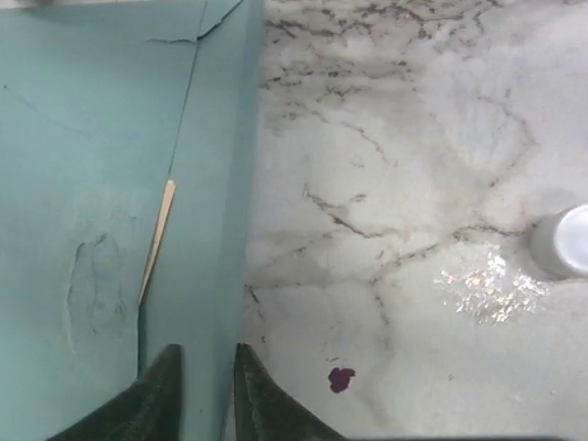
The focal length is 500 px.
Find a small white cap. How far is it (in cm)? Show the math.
Pixel: (586, 241)
Opposite edges: (581, 205), (581, 277)
Span in pixels = 277 − 205 = 72 px
Real span ≈ 1.9 cm
Depth = focal length × real span ÷ span in pixels = 500 × 1.9 ÷ 72 = 13.2 cm
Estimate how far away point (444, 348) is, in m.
0.158
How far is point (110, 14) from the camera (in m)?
0.190
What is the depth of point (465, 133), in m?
0.155
